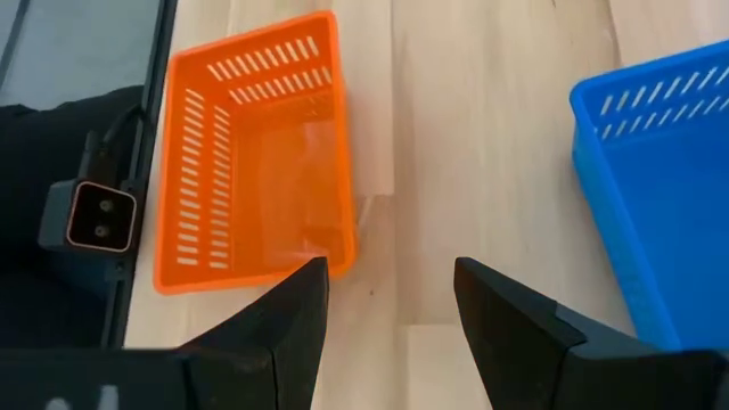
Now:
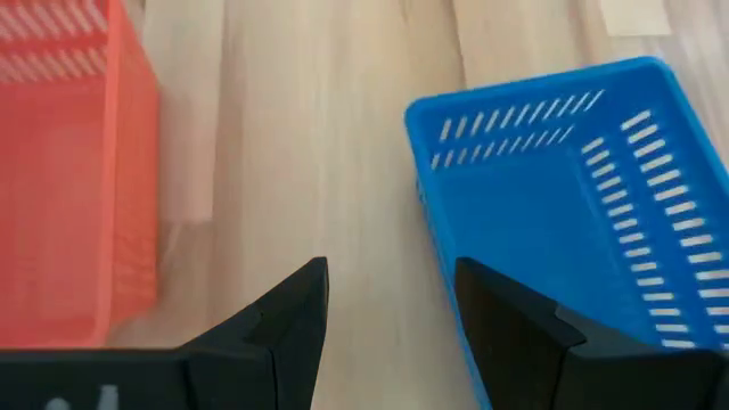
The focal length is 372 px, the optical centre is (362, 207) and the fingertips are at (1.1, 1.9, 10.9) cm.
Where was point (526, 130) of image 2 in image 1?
[694, 98]
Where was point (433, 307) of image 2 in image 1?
[592, 261]
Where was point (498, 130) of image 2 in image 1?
[661, 101]
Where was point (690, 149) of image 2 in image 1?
out of view
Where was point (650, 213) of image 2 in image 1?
out of view
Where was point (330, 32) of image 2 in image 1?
[483, 28]
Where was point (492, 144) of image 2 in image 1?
[654, 114]
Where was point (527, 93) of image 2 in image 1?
[697, 62]
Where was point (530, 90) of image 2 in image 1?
[700, 59]
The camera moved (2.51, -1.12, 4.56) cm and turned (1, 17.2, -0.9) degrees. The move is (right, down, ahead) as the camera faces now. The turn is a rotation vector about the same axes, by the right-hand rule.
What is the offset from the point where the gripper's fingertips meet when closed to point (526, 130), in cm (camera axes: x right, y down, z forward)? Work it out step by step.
In image 1: (694, 98)
Lens distortion: small
With the camera's turn undone = (694, 98) rotated by (-1, -17.2, 0.9) degrees = (532, 127)
Shift in x = 532 - 526 = 6 px, too small to triangulate
Depth by eye ≈ 17.5 cm
Right of the camera = (x - centre x) × depth / focal length = (526 - 362) × 17.5 / 372 = 7.7 cm
Down from the camera = (y - centre y) × depth / focal length = (130 - 207) × 17.5 / 372 = -3.6 cm
From the fingertips = (right, down, depth) - fingertips = (7.7, -3.6, 17.5) - (1.1, 1.9, 10.9) = (6.6, -5.5, 6.6) cm
Would closing now pinch that exact spot? no
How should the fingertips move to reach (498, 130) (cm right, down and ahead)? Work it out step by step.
In image 1: (661, 101)
Lens distortion: small, but the parallax is too slight for a reliable depth
Depth by eye ≈ 16.9 cm
Right of the camera = (x - centre x) × depth / focal length = (498 - 362) × 16.9 / 372 = 6.2 cm
Down from the camera = (y - centre y) × depth / focal length = (130 - 207) × 16.9 / 372 = -3.5 cm
From the fingertips = (right, down, depth) - fingertips = (6.2, -3.5, 16.9) - (1.1, 1.9, 10.9) = (5.1, -5.4, 6.0) cm
Would closing now pinch that exact spot? no
